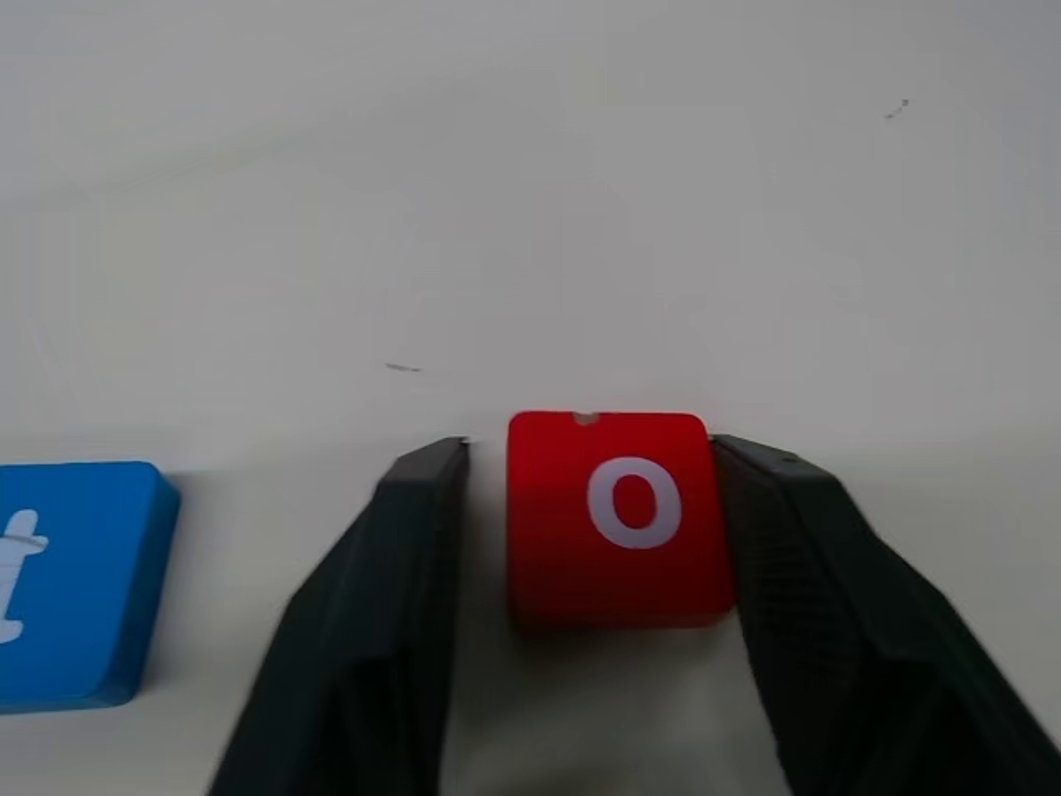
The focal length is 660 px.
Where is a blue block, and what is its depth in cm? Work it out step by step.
Position in the image: (87, 529)
Opposite edges: (89, 465), (89, 707)
Span in pixels = 707 - 465 = 242 px
True span ≈ 3.2 cm
Depth = focal length × true span / span in pixels = 660 × 3.2 / 242 = 8.7 cm
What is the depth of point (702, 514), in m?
0.09
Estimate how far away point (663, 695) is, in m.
0.09
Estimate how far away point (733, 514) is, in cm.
9.1
